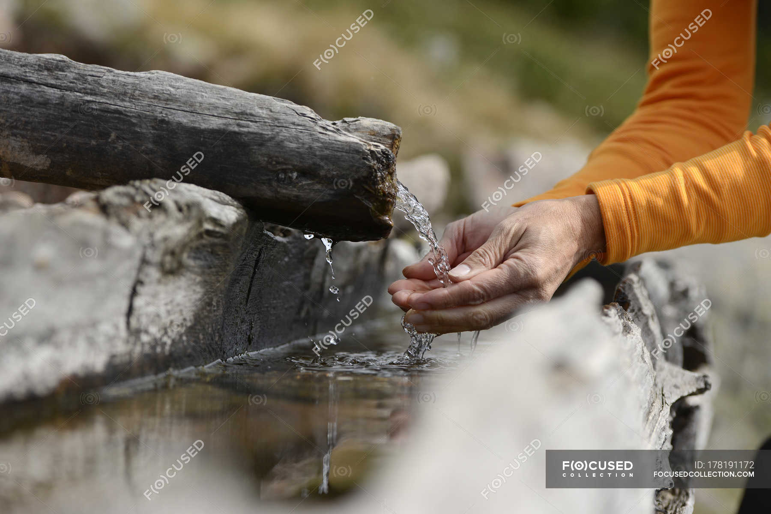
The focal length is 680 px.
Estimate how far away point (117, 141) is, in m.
0.641
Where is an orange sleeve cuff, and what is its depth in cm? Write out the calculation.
Location: (614, 220)
Endpoints: (608, 180), (621, 261)
Size in the image = √((621 - 608)² + (261 - 180)²) = 82 px
Physical size ≈ 7.5 cm
Distance = focal length × physical size / size in the image = 680 × 7.5 / 82 = 62.2 cm
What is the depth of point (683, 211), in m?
0.611
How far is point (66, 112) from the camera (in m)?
0.641
